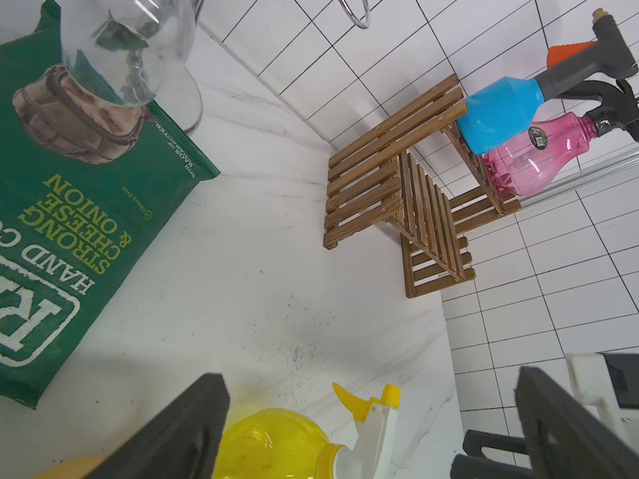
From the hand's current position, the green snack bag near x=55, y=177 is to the left.
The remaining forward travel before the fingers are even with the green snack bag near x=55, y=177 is 15 cm.
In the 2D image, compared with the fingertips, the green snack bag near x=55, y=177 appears higher.
